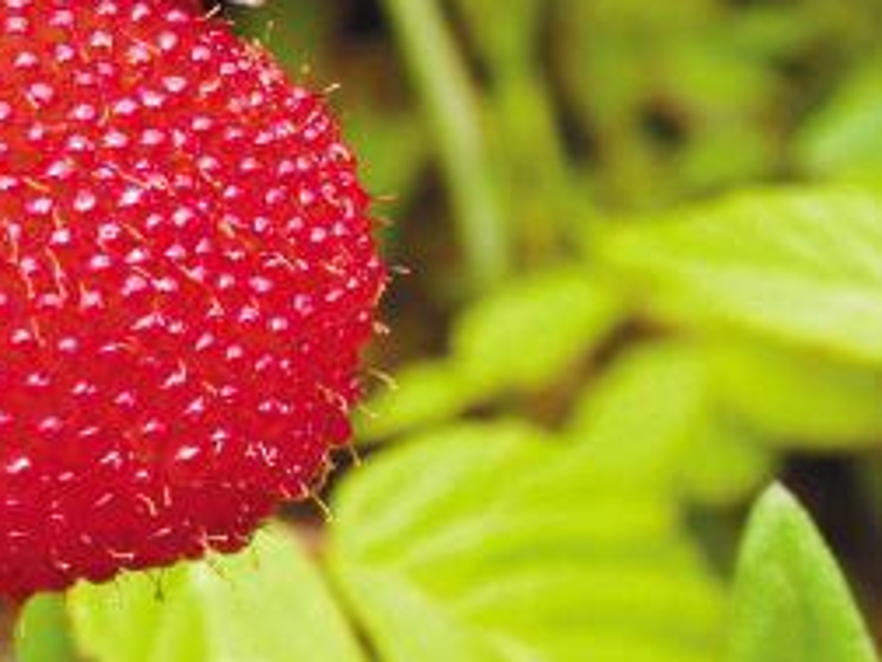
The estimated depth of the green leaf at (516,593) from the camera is 13cm.
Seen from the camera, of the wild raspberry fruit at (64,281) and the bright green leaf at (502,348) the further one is the bright green leaf.
